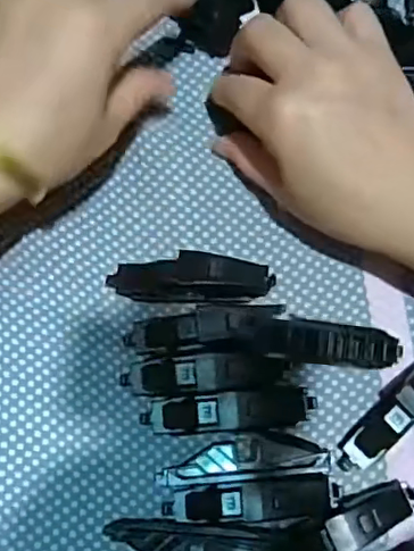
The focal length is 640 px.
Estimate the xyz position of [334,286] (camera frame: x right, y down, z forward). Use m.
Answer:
(0.065, 0.006, 0.321)

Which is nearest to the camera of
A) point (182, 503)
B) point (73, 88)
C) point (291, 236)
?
point (73, 88)

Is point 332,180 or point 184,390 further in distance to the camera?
point 184,390

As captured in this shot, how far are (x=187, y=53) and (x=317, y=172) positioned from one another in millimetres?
129

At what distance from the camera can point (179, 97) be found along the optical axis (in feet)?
1.159

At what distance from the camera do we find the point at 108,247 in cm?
33.6

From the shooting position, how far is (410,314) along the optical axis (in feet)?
1.037

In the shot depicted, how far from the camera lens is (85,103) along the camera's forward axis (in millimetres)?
268

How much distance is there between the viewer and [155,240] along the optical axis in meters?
0.335

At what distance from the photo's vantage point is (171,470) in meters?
0.303

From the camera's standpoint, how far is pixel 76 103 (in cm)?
26.5

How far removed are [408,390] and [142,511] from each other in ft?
0.452

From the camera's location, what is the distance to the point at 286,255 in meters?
0.326

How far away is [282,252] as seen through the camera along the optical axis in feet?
1.072

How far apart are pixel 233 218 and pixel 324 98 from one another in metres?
0.088

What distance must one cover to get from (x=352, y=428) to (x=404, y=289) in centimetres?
7.7

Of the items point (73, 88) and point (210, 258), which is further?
point (210, 258)

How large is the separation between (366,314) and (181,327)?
0.306 feet

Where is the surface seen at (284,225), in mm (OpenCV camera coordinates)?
(41, -25, 330)

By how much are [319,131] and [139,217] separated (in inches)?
4.49

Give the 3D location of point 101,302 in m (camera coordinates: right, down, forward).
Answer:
(-0.052, 0.014, 0.328)

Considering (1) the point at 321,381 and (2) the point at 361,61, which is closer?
(2) the point at 361,61

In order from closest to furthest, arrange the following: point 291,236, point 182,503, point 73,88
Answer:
point 73,88 < point 182,503 < point 291,236
